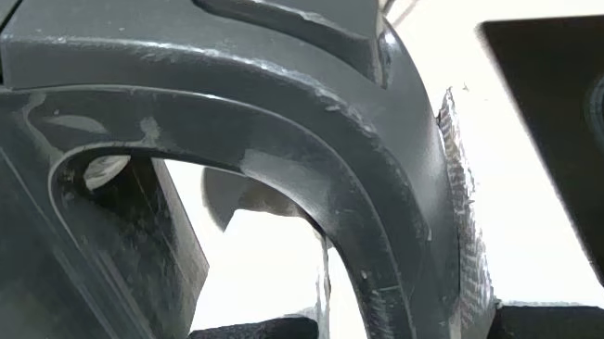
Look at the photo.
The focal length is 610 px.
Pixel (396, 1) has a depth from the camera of sixty-six centimetres.
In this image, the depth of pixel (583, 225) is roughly forty-eight centimetres.
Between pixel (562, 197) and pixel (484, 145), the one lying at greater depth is pixel (562, 197).
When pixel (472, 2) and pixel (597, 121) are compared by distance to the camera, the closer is pixel (597, 121).
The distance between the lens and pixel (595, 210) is forty-eight centimetres.
